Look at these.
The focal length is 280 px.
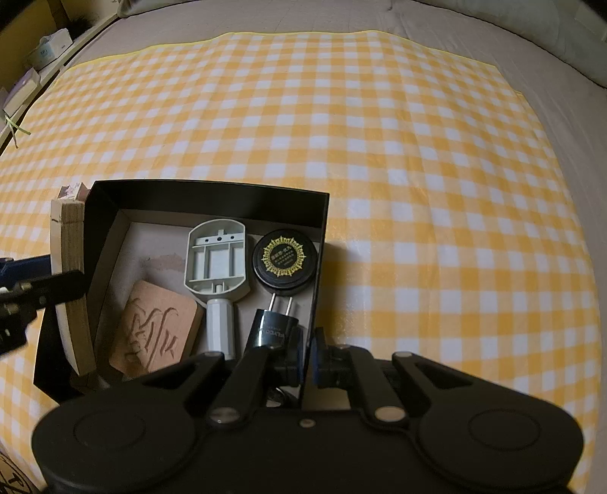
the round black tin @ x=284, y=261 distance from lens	21.0 cm
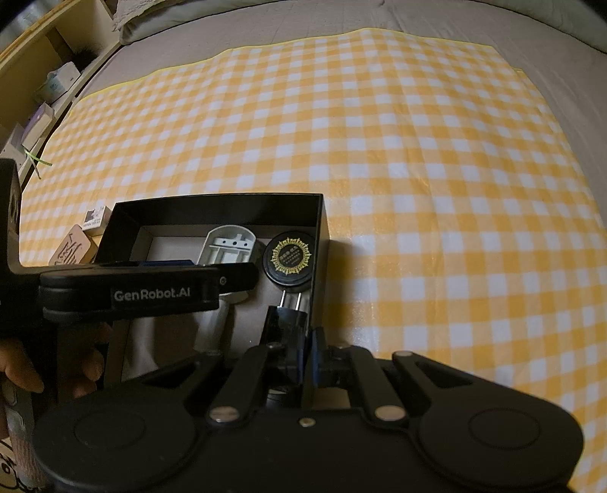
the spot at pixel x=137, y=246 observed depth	27.0 cm
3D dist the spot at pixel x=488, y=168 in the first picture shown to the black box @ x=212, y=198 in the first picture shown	29.1 cm
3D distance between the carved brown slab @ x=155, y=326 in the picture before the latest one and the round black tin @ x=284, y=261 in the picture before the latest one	11.0 cm
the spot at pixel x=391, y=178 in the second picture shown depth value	26.6 cm
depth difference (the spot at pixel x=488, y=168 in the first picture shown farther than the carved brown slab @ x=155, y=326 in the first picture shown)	7.4 cm
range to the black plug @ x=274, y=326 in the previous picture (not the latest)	19.0 cm
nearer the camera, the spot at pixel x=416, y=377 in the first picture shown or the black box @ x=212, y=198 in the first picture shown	The spot at pixel x=416, y=377 in the first picture shown
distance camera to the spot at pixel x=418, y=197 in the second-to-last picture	24.6 cm
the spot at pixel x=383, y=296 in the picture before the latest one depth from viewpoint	21.7 cm
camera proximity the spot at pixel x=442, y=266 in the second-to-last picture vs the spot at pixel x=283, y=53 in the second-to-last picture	The spot at pixel x=442, y=266 in the second-to-last picture
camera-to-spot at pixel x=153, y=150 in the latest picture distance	35.3 cm
